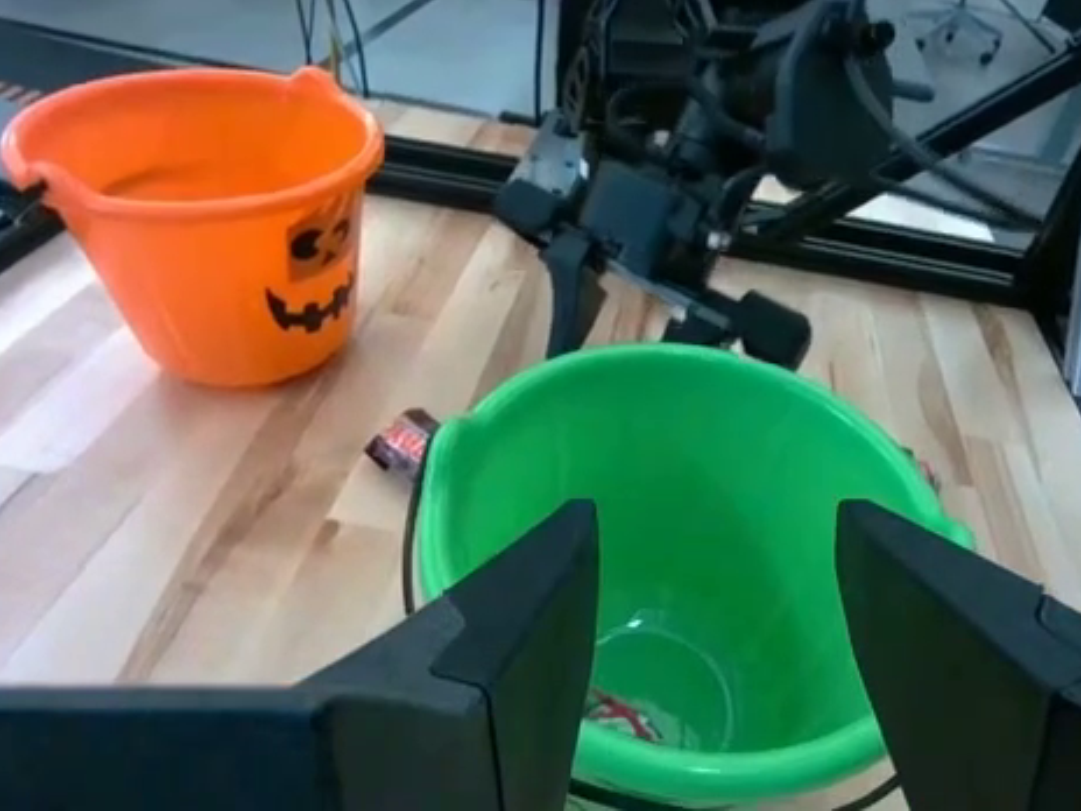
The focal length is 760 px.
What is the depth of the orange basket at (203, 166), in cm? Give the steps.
Real size: about 17.6 cm
Opposite edges: (190, 70), (196, 380)
Size in the image = sqrt((196 - 190)^2 + (380 - 70)^2) = 310 px
Distance = focal length * real size / size in the image = 760 * 17.6 / 310 = 43.1 cm
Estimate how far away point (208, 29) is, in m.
3.04
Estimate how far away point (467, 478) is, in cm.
24.2
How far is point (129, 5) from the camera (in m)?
3.11
